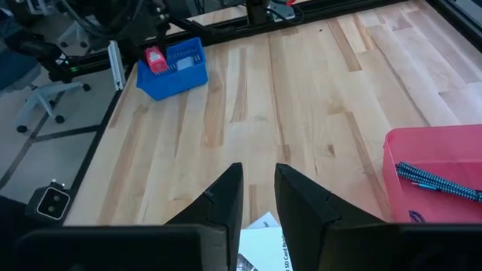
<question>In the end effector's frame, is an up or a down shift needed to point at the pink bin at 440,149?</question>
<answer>down</answer>
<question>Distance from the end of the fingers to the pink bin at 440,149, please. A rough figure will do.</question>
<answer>12 in</answer>
